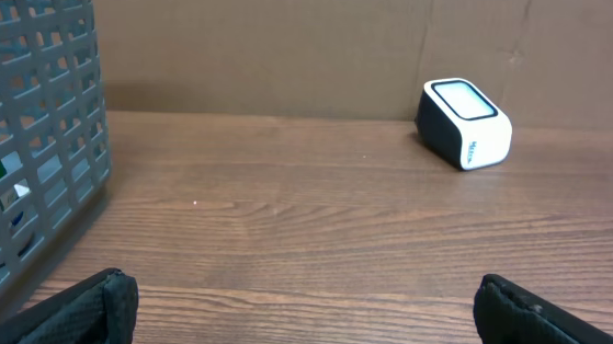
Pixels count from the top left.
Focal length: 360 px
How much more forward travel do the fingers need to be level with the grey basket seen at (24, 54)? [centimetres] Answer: 19.0
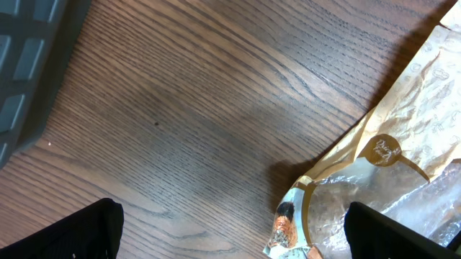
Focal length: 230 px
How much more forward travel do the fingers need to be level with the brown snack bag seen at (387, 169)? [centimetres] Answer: 6.1
